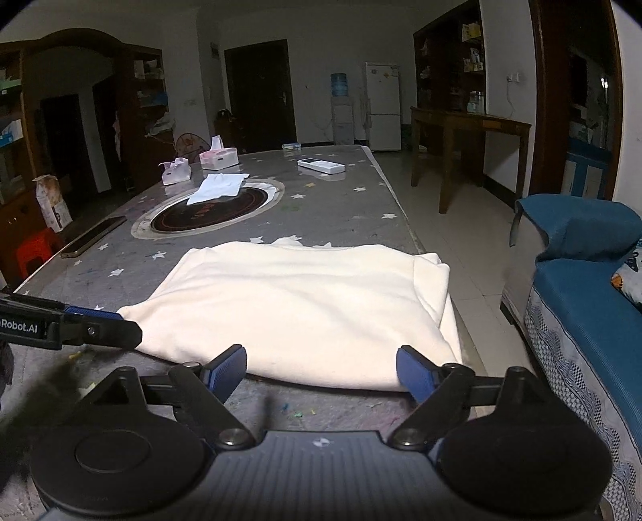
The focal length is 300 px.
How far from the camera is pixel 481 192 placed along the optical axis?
100.92 inches

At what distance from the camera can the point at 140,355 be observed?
0.700 ft

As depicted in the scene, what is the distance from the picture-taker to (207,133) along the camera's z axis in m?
3.664

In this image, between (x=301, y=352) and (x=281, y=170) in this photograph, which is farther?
(x=281, y=170)

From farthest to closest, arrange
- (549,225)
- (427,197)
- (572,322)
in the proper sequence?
(427,197) > (549,225) > (572,322)

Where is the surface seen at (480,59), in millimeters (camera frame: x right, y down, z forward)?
(1674, -2285, 2149)

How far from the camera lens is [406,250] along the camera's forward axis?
328 mm

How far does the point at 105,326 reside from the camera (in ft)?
0.464

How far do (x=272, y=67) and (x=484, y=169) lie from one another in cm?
356.5

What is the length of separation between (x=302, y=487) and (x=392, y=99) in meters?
4.704

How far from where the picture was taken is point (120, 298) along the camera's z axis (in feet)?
0.949

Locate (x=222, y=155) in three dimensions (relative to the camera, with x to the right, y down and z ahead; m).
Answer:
(-0.299, -0.371, 0.818)

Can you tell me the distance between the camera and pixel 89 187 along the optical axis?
3.641m

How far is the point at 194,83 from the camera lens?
128.44 inches

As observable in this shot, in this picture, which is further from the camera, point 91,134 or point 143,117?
point 91,134

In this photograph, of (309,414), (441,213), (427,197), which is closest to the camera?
(309,414)

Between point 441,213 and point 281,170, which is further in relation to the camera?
point 441,213

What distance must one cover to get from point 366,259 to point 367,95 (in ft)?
14.611

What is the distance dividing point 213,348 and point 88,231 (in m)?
0.553

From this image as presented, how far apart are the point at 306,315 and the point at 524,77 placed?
101.66 inches

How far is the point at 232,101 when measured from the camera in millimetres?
4109

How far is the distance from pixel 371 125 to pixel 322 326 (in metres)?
4.493

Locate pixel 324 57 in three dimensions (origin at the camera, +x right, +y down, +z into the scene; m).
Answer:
(0.065, -3.458, 3.749)
